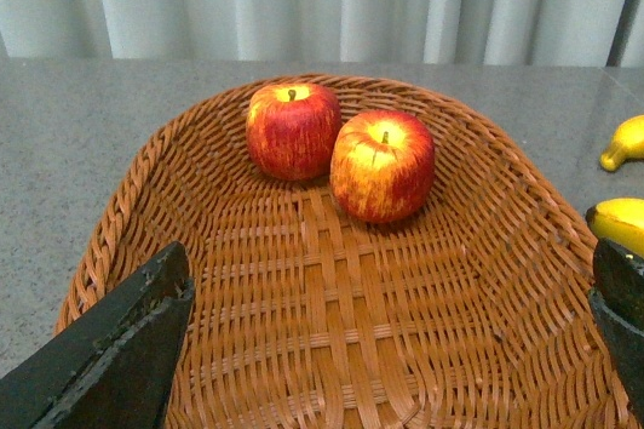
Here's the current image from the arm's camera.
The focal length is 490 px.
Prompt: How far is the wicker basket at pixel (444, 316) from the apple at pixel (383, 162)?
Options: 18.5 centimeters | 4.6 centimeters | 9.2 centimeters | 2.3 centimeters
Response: 9.2 centimeters

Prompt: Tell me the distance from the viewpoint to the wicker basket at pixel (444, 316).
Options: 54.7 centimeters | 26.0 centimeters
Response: 26.0 centimeters

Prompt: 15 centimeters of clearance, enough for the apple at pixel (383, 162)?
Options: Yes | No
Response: Yes

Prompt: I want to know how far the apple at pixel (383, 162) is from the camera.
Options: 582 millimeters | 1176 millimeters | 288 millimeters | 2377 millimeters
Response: 288 millimeters

